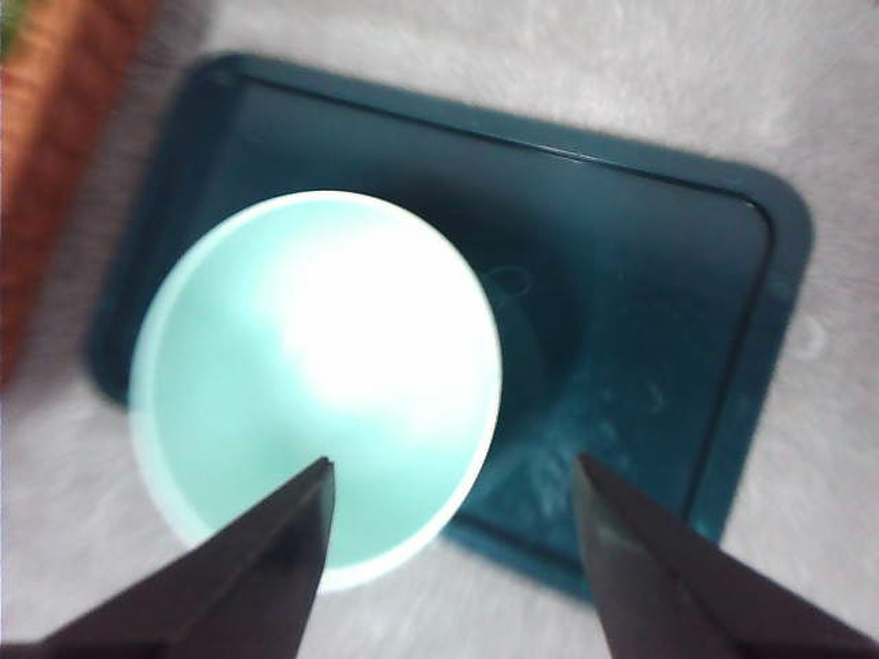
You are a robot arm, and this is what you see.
(1) How far does the TCP still need to travel forward to reach the level of the dark tray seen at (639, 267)?
Solution: That'd be 4.6 inches.
(2) Give the straight-line distance between the teal bowl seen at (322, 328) and the tool tip.
Solution: About 5.6 inches from the teal bowl.
(3) how much left or right till im lined up with the dark tray
Solution: From here, 2.7 inches to the right.
